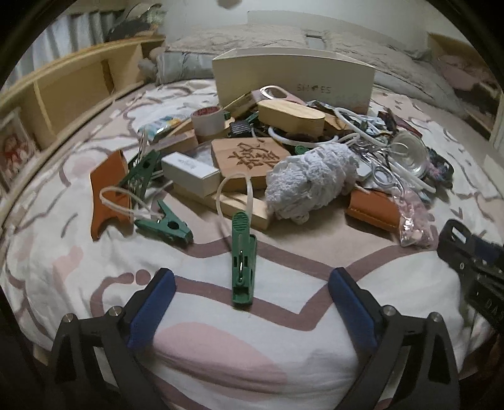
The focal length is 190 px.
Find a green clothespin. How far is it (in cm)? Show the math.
Pixel: (244, 251)
Endpoints: (244, 212), (244, 304)
Span in pixels = 304 − 212 = 92 px
True span ≈ 5.2 cm
Depth = focal length × true span / span in pixels = 190 × 5.2 / 92 = 10.7 cm
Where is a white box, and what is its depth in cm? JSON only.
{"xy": [200, 178], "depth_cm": 13.9}
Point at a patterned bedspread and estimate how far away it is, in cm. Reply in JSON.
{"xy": [284, 353], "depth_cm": 7.6}
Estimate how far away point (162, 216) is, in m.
0.142
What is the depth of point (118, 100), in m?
0.592
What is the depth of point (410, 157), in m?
0.155
